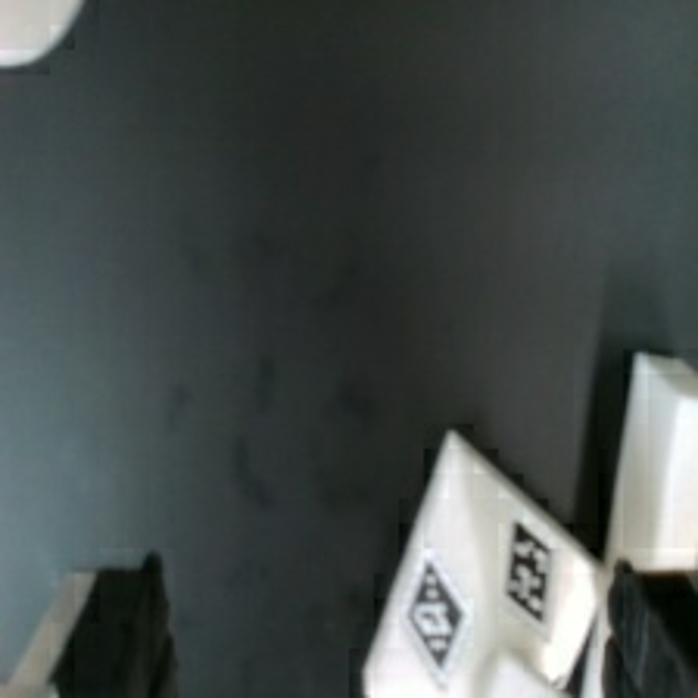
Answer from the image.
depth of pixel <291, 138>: 20cm
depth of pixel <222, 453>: 23cm
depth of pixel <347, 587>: 24cm
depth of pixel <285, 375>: 22cm
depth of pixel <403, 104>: 20cm
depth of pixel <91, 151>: 20cm
